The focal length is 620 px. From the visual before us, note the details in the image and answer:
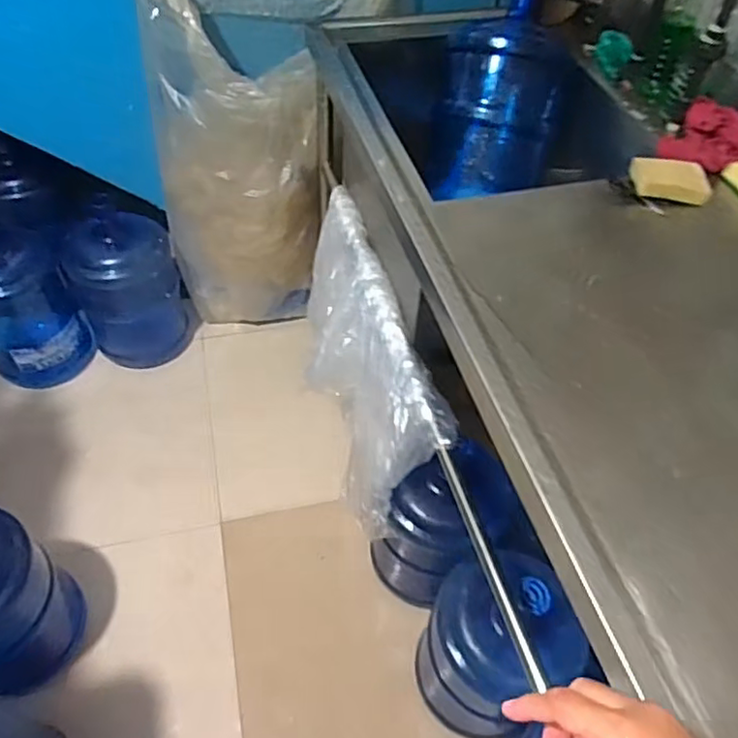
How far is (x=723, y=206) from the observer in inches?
36.58

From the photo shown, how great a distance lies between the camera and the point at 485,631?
3.361 feet

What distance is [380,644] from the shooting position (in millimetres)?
1534

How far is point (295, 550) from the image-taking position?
154.7 cm

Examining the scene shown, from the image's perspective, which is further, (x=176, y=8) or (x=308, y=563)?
(x=308, y=563)

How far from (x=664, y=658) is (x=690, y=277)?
2.127 ft

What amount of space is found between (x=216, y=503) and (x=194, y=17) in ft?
3.567

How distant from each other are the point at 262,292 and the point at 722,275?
1137 mm

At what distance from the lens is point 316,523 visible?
1.601 m

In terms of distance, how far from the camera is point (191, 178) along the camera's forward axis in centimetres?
144.0

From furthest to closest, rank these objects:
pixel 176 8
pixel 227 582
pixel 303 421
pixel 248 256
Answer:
pixel 303 421 > pixel 248 256 > pixel 227 582 > pixel 176 8

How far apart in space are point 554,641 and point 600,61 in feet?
3.449

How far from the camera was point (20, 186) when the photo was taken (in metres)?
1.814

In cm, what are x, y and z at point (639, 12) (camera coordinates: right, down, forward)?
(52.9, -69.7, 121.2)

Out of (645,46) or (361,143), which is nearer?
(361,143)

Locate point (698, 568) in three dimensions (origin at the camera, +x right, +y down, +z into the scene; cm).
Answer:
(31.2, 18.9, 58.8)

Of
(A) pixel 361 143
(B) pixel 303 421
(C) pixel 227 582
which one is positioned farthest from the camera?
(B) pixel 303 421

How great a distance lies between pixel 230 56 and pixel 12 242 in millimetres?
713

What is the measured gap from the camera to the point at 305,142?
1.421 metres

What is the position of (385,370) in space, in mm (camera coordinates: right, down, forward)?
(31, 3, 1130)

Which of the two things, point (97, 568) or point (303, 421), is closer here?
point (97, 568)

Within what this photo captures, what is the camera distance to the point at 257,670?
1.352 meters

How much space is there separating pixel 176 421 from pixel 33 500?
1.285 ft
